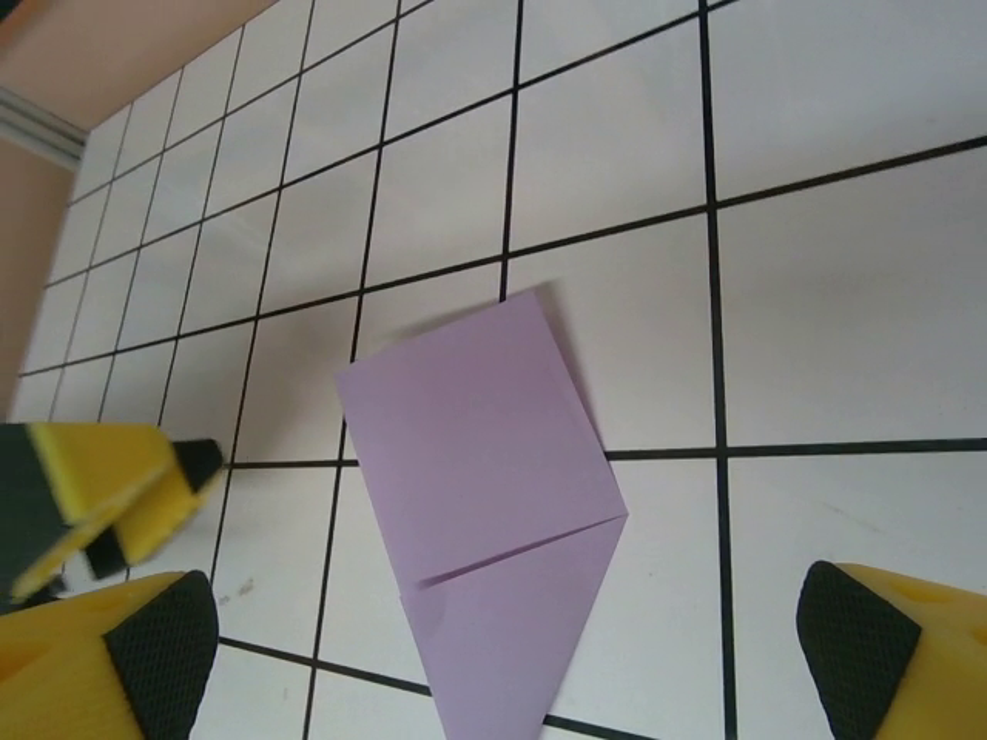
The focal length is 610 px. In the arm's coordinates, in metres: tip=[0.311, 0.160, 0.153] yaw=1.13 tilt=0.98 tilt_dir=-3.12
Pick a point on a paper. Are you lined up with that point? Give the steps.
Paper: at (498, 504)
Where the gripper would land if lowered vertically: (745, 604)
Offset right in the image ≈ -0.097 m
Offset up in the image ≈ 0.044 m
Image right, in the arm's axes = (cos(yaw), sin(yaw)) = (cos(1.13), sin(1.13)) = (0.427, 0.904)
Image up, in the arm's axes = (-sin(yaw), cos(yaw)) = (-0.904, 0.427)
Move = offset right × image right + offset up × image up = -0.097 × (0.427, 0.904) + 0.044 × (-0.904, 0.427) = (-0.081, -0.069) m
New position = tip + move = (0.311, 0.160) + (-0.081, -0.069) = (0.230, 0.091) m
Length of the move = √((-0.081)² + (-0.069)²) = 0.106 m
Lined up (within 0.02 m)? 0.106 ≥ 0.02, so no
